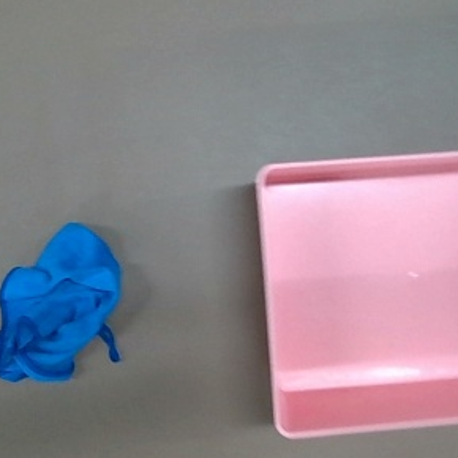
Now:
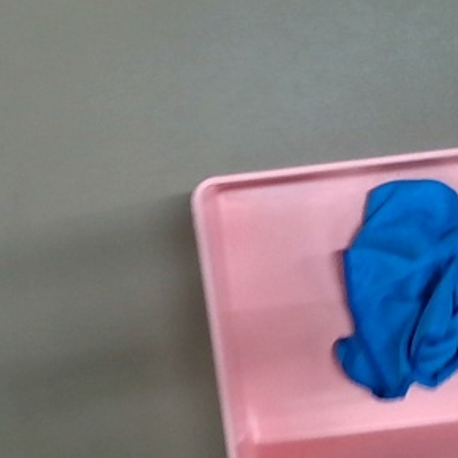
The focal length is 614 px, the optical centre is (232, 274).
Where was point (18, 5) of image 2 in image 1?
[121, 37]
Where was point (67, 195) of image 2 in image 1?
[147, 183]
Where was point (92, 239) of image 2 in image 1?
[164, 219]
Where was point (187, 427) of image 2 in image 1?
[229, 376]
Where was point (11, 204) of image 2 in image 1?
[102, 189]
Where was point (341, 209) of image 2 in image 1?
[359, 204]
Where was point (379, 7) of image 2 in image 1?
[393, 54]
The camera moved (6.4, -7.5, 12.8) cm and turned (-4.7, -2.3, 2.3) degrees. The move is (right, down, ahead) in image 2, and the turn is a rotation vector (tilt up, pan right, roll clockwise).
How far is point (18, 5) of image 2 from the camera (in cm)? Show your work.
Match in image 1: (121, 37)
Lens distortion: small
Without the rotation = (121, 37) rotated by (4.7, 2.3, -2.3) degrees = (132, -17)
Parallax in x = 132 - 18 = 114 px
Pixels from centre = 132 - 232 = -100 px
Depth = (focal length * move right - pixels from centre * move ahead) / parallax = (614 * 6.4 - (-100) * 12.8) / 114 = (3929.6 - (-1280)) / 114 = 5209.6 / 114 = 45.7 cm
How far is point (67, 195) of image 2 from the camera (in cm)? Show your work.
Match in image 1: (147, 183)
Lens distortion: small
Without the rotation = (147, 183) rotated by (4.7, 2.3, -2.3) degrees = (166, 134)
Parallax in x = 166 - 67 = 99 px
Pixels from centre = 166 - 232 = -66 px
Depth = (focal length * move right - pixels from centre * move ahead) / parallax = (614 * 6.4 - (-66) * 12.8) / 99 = (3929.6 - (-844.8)) / 99 = 4774.4 / 99 = 48.2 cm
